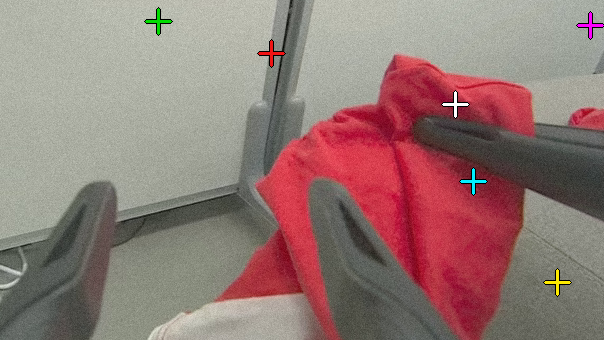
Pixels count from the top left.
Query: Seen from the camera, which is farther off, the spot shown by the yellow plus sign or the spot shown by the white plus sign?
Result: the spot shown by the yellow plus sign
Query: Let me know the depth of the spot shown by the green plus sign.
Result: 694 millimetres
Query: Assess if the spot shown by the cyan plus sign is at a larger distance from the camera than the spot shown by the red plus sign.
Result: no
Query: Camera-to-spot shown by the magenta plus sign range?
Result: 1383 millimetres
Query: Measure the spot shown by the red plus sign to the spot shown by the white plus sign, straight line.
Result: 680 millimetres
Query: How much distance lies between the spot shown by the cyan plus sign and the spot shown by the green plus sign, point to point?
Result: 604 millimetres
